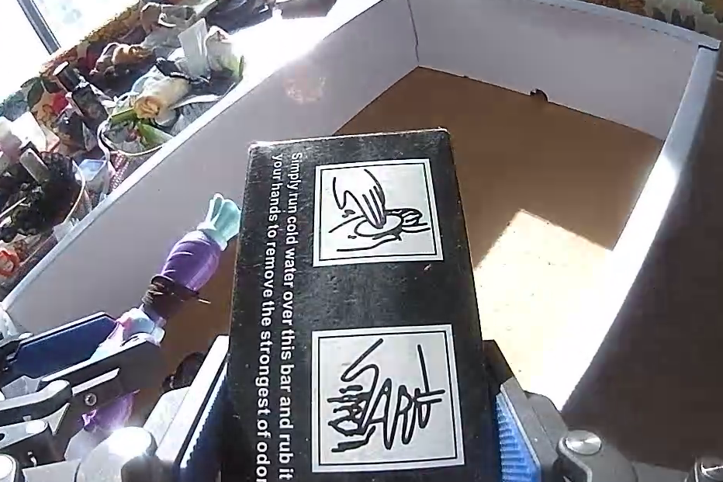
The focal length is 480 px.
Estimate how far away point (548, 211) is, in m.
0.324
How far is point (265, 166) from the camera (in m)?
0.131
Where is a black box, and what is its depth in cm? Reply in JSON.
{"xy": [364, 402], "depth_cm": 9.6}
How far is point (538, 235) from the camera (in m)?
0.313
